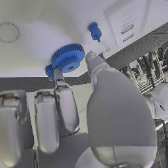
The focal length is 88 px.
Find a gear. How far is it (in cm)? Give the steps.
Pixel: (67, 57)
Edge pixels: (53, 66), (83, 50)
Apparent size = √((83 − 53)² + (66 − 50)²) = 34 px
True size ≈ 5.5 cm
Distance = focal length × true size / apparent size = 88 × 5.5 / 34 = 14.2 cm
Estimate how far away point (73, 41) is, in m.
0.126
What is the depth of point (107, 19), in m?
0.105
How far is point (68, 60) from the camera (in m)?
0.141
